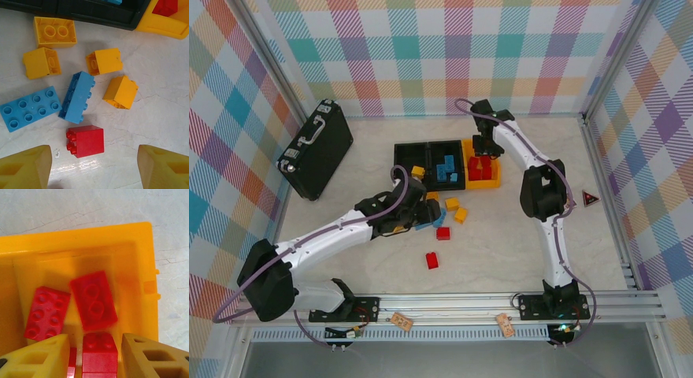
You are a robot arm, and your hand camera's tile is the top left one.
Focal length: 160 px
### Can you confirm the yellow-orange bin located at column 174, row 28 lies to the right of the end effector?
yep

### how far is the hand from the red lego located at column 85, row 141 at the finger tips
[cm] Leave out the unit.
10.2

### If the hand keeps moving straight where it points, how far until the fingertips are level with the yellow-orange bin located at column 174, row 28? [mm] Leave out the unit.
216

